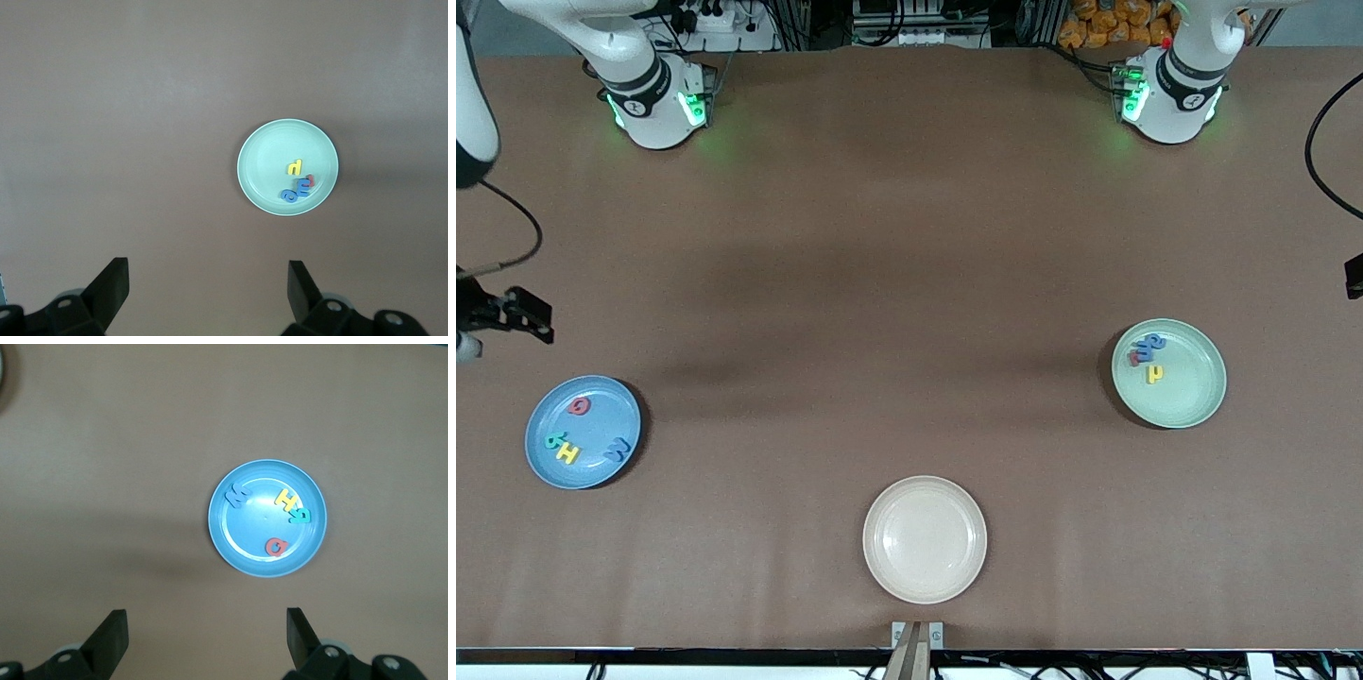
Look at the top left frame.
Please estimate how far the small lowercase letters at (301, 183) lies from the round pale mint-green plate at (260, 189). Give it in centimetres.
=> 8.7 centimetres or so.
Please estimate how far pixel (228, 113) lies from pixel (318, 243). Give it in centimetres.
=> 34.7 centimetres or so.
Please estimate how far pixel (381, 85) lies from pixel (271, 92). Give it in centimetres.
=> 20.8 centimetres or so.
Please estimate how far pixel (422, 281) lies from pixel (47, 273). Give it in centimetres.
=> 90.4 centimetres or so.
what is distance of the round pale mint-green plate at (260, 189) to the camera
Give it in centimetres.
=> Close to 58.4 centimetres.
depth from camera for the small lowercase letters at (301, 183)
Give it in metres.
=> 0.557 metres, roughly.
